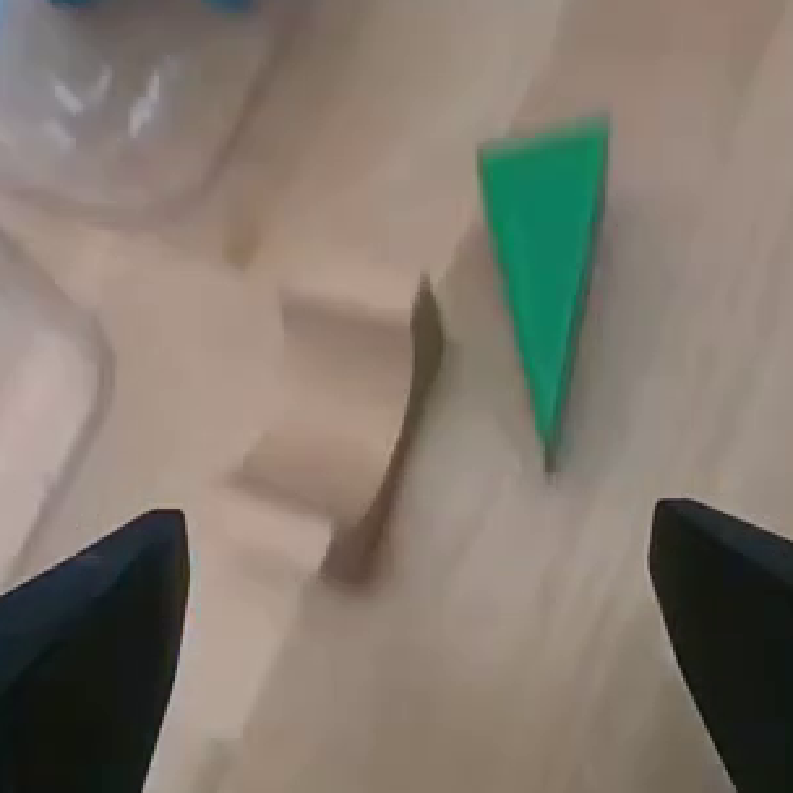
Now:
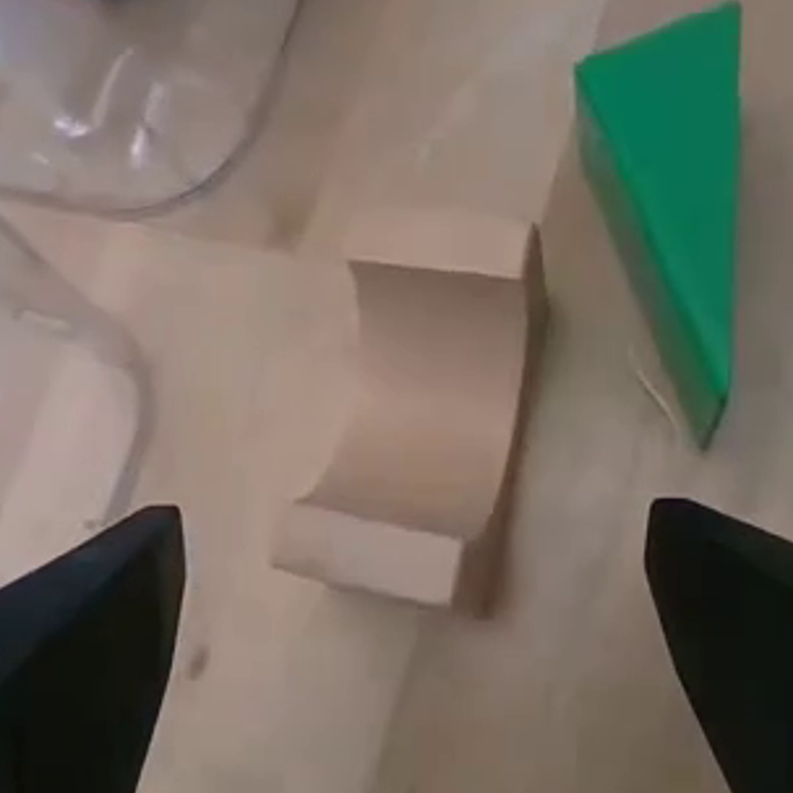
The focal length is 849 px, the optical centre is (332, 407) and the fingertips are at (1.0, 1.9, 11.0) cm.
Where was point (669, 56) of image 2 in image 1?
[548, 160]
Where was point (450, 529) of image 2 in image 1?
[338, 514]
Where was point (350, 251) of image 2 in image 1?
[286, 280]
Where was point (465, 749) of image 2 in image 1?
[329, 697]
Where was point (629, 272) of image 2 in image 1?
[509, 322]
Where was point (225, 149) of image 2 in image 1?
[192, 176]
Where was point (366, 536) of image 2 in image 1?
[270, 514]
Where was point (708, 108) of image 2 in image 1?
[572, 206]
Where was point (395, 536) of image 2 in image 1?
[289, 516]
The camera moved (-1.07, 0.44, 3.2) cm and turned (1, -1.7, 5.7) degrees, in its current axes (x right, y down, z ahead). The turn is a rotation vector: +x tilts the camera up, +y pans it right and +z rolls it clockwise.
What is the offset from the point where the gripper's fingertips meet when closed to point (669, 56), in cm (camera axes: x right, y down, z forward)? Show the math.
Match in image 1: (548, 160)
Lens distortion: small
With the camera's turn undone = (548, 160) rotated by (-1, 1.7, -5.7) degrees = (549, 153)
Shift in x = 549 − 669 = -120 px
Pixels from centre = 549 − 332 = 217 px
Depth = (focal length × move right − pixels from centre × move ahead) / shift = (849 × (-1.07) − 217 × 3.2) / (-120) = (-908.43 − 694.4) / (-120) = -1602.83 / (-120) = 13.4 cm
Right of the camera = (x − centre x) × depth / focal length = (669 − 332) × 13.4 / 849 = 5.3 cm
Down from the camera = (y − centre y) × depth / focal length = (56 − 407) × 13.4 / 849 = -5.5 cm
From the fingertips = (right, down, depth) − fingertips = (5.3, -5.5, 13.4) − (1.0, 1.9, 11.0) = (4.3, -7.4, 2.4) cm
Between the fingers? no
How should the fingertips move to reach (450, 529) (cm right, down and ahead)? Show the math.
Match in image 1: (338, 514)
Lens distortion: small
With the camera's turn undone = (338, 514) rotated by (-1, 1.7, -5.7) degrees = (375, 527)
Shift in x = 375 − 450 = -75 px
Pixels from centre = 375 − 332 = 43 px
Depth = (focal length × move right − pixels from centre × move ahead) / shift = (849 × (-1.07) − 43 × 3.2) / (-75) = (-908.43 − 137.6) / (-75) = -1046.03 / (-75) = 13.9 cm
Right of the camera = (x − centre x) × depth / focal length = (450 − 332) × 13.9 / 849 = 1.9 cm
Down from the camera = (y − centre y) × depth / focal length = (529 − 407) × 13.9 / 849 = 2.0 cm
From the fingertips = (right, down, depth) − fingertips = (1.9, 2.0, 13.9) − (1.0, 1.9, 11.0) = (0.9, 0.1, 2.9) cm
Between the fingers? no
